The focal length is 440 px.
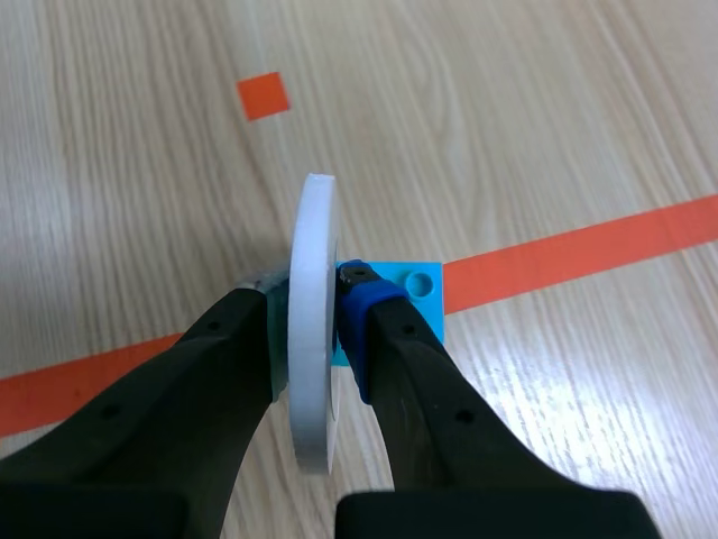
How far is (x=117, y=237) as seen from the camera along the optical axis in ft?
0.562

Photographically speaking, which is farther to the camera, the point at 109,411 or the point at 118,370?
the point at 118,370

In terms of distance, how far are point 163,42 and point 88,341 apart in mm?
133

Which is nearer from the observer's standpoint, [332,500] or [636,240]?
[332,500]

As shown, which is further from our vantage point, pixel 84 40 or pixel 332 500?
pixel 84 40

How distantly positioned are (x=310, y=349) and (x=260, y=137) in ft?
0.417

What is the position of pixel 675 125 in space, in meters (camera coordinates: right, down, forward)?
(0.148, -0.068, 0.206)

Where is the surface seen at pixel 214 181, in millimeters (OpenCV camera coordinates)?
(-62, -35, 180)

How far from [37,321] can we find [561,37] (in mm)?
261

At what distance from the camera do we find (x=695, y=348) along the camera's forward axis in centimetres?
18.1

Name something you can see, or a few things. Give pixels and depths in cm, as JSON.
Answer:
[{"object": "card", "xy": [312, 225], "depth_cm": 9.6}]

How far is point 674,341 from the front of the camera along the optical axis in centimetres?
18.1

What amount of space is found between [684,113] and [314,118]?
17.7 cm

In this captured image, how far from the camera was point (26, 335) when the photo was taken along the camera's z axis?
0.524ft

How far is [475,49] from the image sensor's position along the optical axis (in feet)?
0.679

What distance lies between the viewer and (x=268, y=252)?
175 millimetres

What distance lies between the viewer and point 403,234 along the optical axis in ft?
0.597

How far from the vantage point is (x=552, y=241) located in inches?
7.35
